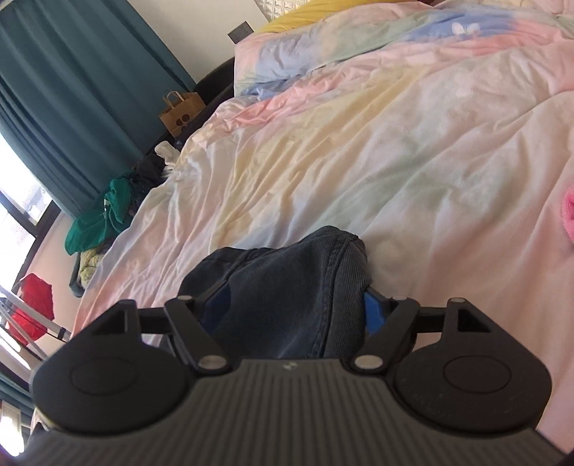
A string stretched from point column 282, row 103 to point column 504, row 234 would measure 574 millimetres.
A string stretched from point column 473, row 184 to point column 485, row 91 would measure 151 millimetres.
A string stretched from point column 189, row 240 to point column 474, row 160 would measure 429 millimetres.
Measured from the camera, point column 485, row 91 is 234 millimetres away.
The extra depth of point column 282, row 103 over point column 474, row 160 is 400 millimetres.
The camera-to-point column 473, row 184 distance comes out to 196 millimetres.
